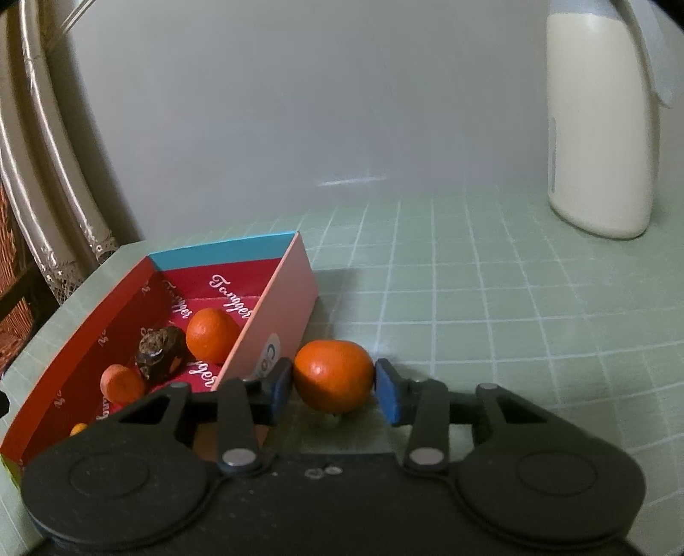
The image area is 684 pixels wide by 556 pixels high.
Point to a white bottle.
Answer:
(599, 124)

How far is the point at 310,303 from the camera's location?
22.9 cm

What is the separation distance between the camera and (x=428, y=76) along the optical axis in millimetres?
291

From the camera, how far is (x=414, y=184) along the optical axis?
0.38m

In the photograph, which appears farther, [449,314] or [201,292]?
[201,292]

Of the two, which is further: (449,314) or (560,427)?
(449,314)

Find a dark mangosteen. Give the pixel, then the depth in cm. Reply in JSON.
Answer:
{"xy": [160, 353], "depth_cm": 19.3}

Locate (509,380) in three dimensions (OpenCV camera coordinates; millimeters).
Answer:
(95, 48, 148)

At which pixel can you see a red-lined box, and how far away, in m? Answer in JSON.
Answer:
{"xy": [282, 300], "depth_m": 0.186}

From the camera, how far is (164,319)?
0.27 m

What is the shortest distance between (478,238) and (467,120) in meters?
0.16

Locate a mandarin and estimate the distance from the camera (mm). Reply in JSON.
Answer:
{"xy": [212, 332], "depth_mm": 185}

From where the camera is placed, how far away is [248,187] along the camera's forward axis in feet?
1.48

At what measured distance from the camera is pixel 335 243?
31.3cm

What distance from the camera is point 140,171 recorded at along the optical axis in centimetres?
48.5

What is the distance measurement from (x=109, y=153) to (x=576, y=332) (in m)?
0.74

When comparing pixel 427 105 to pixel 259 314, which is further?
pixel 427 105

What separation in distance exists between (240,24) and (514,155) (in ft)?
1.27

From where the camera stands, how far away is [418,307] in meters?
0.21

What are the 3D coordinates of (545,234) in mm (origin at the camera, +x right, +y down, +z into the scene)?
(194, -52, 242)

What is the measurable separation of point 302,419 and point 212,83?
0.44 meters
